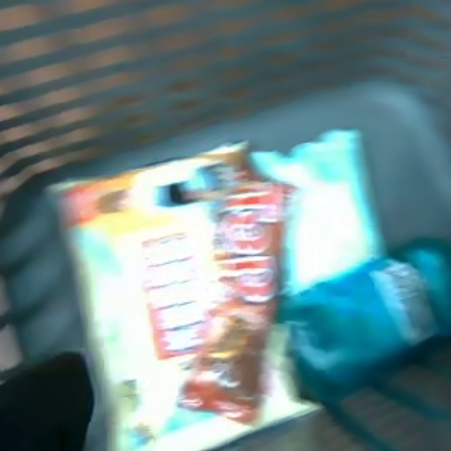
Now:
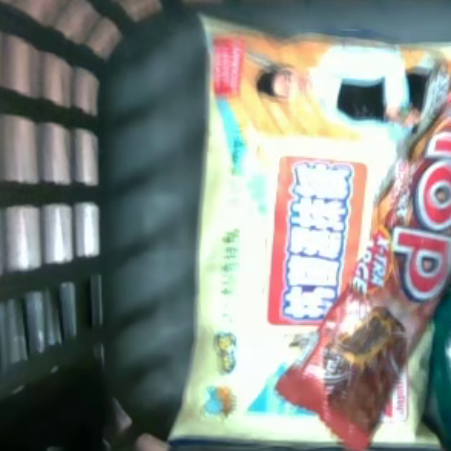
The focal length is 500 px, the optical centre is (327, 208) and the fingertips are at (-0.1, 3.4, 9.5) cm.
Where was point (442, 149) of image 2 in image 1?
[233, 205]
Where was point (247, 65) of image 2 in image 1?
[91, 200]
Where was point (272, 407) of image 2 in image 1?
[182, 421]
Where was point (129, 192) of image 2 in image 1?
[33, 317]
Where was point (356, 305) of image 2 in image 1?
[215, 320]
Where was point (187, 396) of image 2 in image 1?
[113, 449]
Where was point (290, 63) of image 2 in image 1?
[118, 190]
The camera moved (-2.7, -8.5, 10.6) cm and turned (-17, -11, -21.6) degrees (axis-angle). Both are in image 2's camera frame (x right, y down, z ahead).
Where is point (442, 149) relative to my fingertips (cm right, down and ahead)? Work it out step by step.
In image 1: (233, 205)
Lens distortion: small
Corrected for the turn = (233, 205) rotated by (17, 11, 21.6) degrees = (363, 38)
Shift in y = 38 - 149 = -111 px
Pixels from centre = 38 - 208 = -170 px
Depth = (focal length * move down - pixels from centre * move ahead) / shift = (500 * (-8.5) - (-170) * 10.6) / (-111) = (-4250 - (-1802)) / (-111) = -2448 / (-111) = 22.1 cm
Right of the camera = (x - centre x) * depth / focal length = (442 - 327) * 22.1 / 500 = 5.1 cm
Down from the camera = (y - centre y) * depth / focal length = (149 - 208) * 22.1 / 500 = -2.6 cm
Offset = (right, down, depth) - fingertips = (5.1, -2.6, 22.1) - (-0.1, 3.4, 9.5) = (5.2, -6.0, 12.6) cm
Is that point where the fingertips would close? no
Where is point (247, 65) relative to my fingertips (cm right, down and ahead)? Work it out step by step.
In image 1: (91, 200)
Lens distortion: small
Corrected for the turn = (91, 200) rotated by (17, 11, 21.6) degrees = (233, -16)
Shift in y = -16 - 65 = -81 px
Pixels from centre = -16 - 208 = -224 px
Depth = (focal length * move down - pixels from centre * move ahead) / shift = (500 * (-8.5) - (-224) * 10.6) / (-81) = (-4250 - (-2374.4)) / (-81) = -1875.6 / (-81) = 23.2 cm
Right of the camera = (x - centre x) * depth / focal length = (247 - 327) * 23.2 / 500 = -3.7 cm
Down from the camera = (y - centre y) * depth / focal length = (65 - 208) * 23.2 / 500 = -6.6 cm
Offset = (right, down, depth) - fingertips = (-3.7, -6.6, 23.2) - (-0.1, 3.4, 9.5) = (-3.6, -10.0, 13.7) cm
Is that point where the fingertips would close? no
